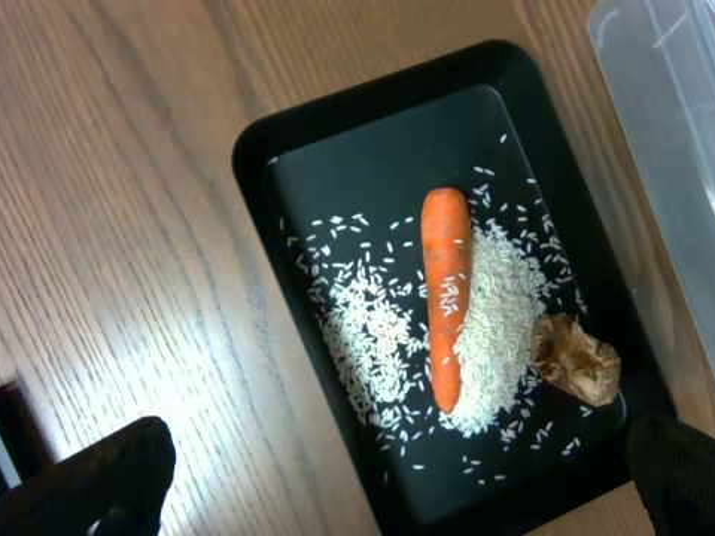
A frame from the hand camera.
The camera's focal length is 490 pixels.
Input: depth of the surface at (225, 484)
(in cm) Use a full sentence.
Output: The photo places the surface at (225, 484) at a depth of 30.1 cm.
Input: Compute the depth of the surface at (697, 353) in camera coordinates. (in cm) Use a full sentence.
Output: The distance from the camera to the surface at (697, 353) is 31.4 cm.
Input: Depth estimate for the surface at (43, 115), please. (in cm) Use a full sentence.
Output: The camera is separated from the surface at (43, 115) by 30.9 cm.
Input: distance camera the surface at (106, 401)
(in cm) Use a full sentence.
Output: Along the camera's viewing axis, the surface at (106, 401) is 30.2 cm out.
Input: Distance of the surface at (526, 332) relative to the surface at (599, 79)? (in cm) Use a full sentence.
Output: The straight-line distance between the surface at (599, 79) and the surface at (526, 332) is 18.5 cm.
Input: Give me the range from the camera to the surface at (164, 209). (in cm) Use a full sentence.
Output: The distance from the camera to the surface at (164, 209) comes out to 30.8 cm.
Input: How far away from the viewer does the surface at (526, 332) sit? (in cm) Use a full sentence.
Output: From the viewpoint of this photo, the surface at (526, 332) is 30.3 cm away.
